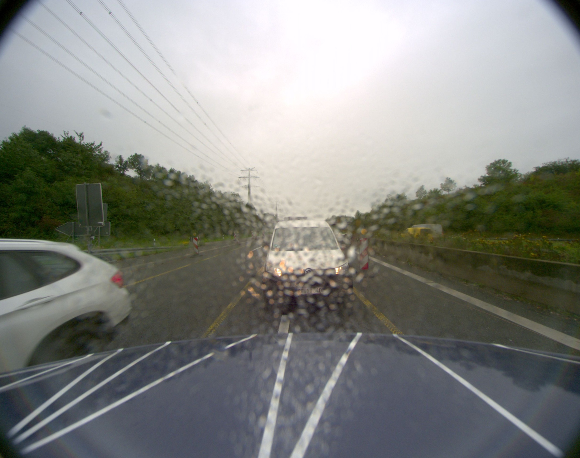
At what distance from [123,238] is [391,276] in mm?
31227

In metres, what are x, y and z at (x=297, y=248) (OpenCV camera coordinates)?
(0.19, 0.50, 6.02)

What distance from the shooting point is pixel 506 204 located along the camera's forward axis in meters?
40.4

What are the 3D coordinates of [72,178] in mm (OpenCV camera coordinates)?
(-29027, -6979, 27065)

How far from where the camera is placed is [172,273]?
8284mm

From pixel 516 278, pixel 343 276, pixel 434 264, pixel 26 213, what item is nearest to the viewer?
pixel 343 276

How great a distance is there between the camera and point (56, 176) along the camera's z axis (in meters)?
26.8

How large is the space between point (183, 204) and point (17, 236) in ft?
73.9

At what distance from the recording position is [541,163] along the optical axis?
5750cm

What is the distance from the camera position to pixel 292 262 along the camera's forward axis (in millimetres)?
4039

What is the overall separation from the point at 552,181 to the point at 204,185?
290 feet

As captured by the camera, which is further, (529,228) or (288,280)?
(529,228)

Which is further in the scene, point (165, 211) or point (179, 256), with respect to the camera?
point (165, 211)

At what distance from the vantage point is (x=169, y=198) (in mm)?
39344

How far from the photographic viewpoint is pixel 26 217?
20.3 meters

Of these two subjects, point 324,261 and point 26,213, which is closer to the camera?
point 324,261

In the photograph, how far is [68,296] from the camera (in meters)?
2.06

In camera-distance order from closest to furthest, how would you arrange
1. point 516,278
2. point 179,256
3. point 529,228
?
point 516,278 < point 179,256 < point 529,228

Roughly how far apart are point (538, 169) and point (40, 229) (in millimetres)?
102771

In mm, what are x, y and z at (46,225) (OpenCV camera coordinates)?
(-25272, -599, 21007)

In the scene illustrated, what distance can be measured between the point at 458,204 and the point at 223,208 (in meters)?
60.1

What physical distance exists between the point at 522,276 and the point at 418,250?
12.4 ft

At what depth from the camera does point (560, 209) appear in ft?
118
